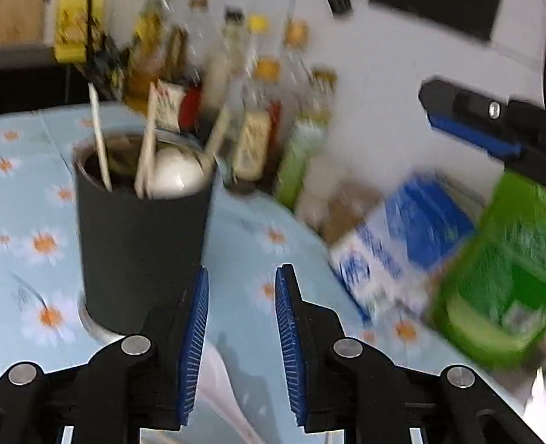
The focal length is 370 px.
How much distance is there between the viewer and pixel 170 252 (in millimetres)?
256

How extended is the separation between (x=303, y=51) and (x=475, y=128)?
1.404 ft

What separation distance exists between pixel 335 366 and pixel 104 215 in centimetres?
19.4

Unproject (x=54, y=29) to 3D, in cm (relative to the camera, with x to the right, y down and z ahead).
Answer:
(-67.2, -58.3, 89.7)

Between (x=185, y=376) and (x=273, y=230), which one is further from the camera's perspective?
(x=273, y=230)

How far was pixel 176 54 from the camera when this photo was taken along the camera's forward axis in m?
0.595

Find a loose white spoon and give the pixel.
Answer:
(235, 409)

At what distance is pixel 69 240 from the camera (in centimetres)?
38.7

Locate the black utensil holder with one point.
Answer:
(145,227)

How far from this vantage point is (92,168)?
25.6 centimetres

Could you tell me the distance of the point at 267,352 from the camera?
13.51 inches

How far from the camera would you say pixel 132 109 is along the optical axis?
0.727 metres

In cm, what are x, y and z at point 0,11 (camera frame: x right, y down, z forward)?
(-78.3, -59.0, 73.3)

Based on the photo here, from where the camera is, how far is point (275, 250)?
46.8 centimetres

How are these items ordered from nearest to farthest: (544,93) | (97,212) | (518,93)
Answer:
(97,212) → (544,93) → (518,93)

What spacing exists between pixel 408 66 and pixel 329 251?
257mm

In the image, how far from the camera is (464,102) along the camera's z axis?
15.2 cm

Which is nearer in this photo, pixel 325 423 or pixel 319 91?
pixel 325 423
